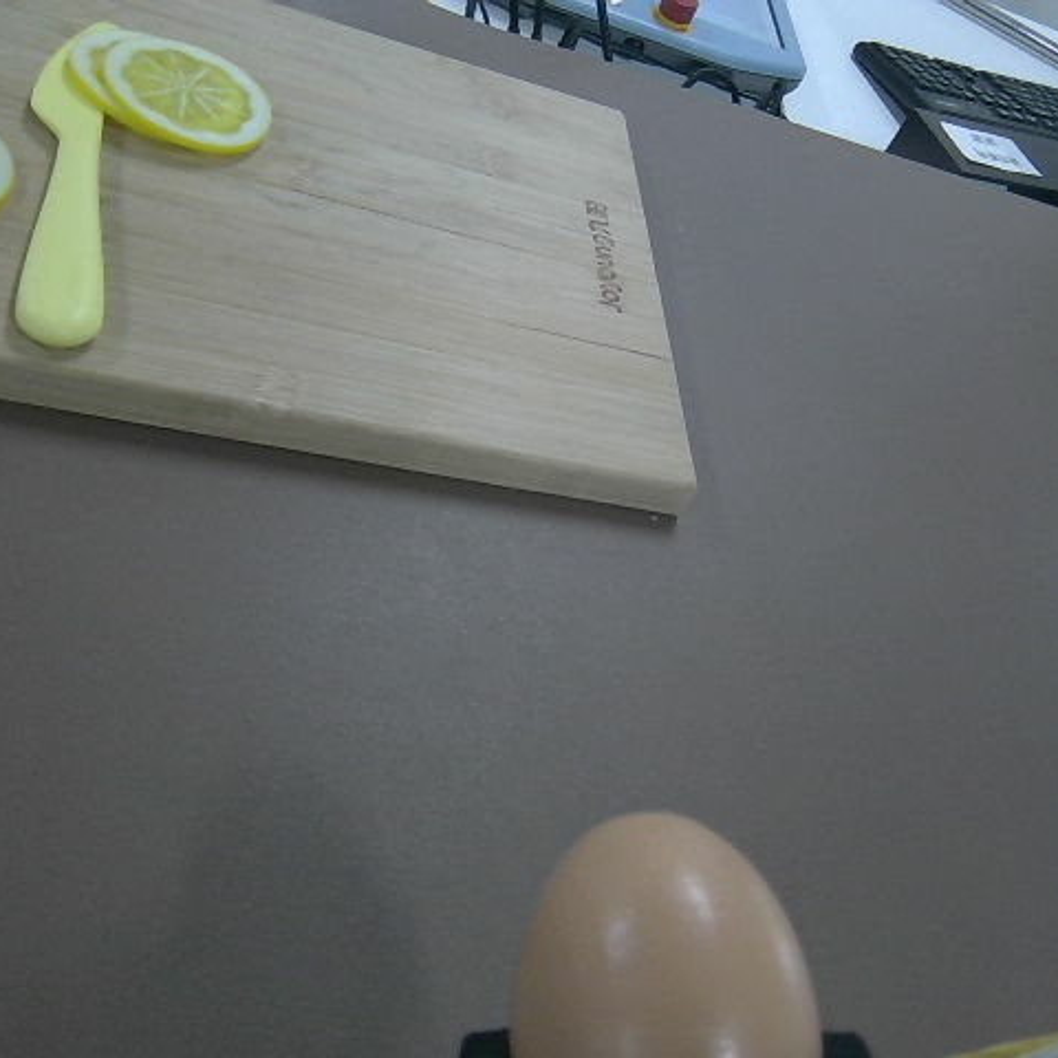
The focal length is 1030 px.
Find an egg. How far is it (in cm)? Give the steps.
Position in the image: (662, 953)
Edges: (527, 935), (794, 935)
Span in the image = 794 - 527 = 267 px
Physical span: about 3.9 cm
Depth = focal length * physical span / span in the image = 1030 * 3.9 / 267 = 15.0 cm
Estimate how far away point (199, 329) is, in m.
0.312
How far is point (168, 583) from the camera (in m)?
0.276
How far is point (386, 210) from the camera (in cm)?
38.3
